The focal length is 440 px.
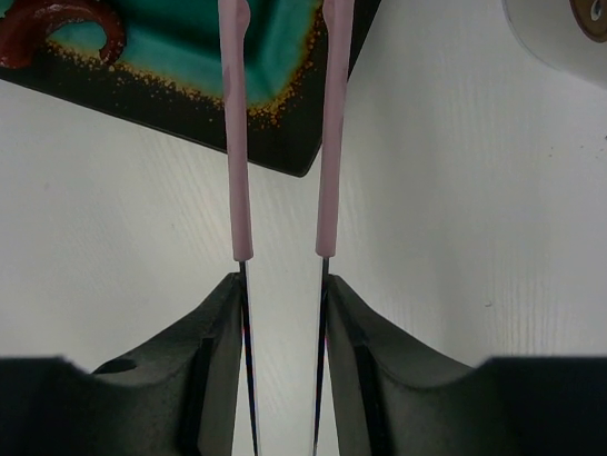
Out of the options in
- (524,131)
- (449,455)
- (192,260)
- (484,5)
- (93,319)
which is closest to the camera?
(449,455)

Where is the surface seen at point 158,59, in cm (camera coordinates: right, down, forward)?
(-7.0, -8.1, 20.6)

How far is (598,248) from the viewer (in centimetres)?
26.6

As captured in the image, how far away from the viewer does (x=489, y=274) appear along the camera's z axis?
0.913 ft

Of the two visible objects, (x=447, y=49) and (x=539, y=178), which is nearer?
(x=447, y=49)

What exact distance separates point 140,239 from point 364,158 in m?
0.15

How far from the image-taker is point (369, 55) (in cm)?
21.4

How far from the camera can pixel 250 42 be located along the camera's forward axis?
0.20m

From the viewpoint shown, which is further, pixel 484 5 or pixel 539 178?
pixel 539 178

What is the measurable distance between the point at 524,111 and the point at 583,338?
176 millimetres

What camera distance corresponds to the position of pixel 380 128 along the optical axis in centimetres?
23.3

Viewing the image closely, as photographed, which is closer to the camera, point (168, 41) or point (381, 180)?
point (168, 41)

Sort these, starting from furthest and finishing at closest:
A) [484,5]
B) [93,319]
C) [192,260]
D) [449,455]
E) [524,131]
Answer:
1. [93,319]
2. [192,260]
3. [524,131]
4. [484,5]
5. [449,455]

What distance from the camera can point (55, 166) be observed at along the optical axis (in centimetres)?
25.1

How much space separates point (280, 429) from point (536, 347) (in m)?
0.21

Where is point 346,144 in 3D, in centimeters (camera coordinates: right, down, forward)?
(2.3, -4.6, 23.8)

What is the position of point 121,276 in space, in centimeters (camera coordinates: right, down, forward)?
(-12.4, 3.3, 29.2)

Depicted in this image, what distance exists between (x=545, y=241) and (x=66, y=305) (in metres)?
0.32

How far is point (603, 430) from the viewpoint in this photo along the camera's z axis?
0.03m

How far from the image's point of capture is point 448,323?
30.0 cm

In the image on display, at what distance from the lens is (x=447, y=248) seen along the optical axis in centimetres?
27.0

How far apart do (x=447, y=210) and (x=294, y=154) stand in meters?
0.10

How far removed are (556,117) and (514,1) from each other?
0.222 ft
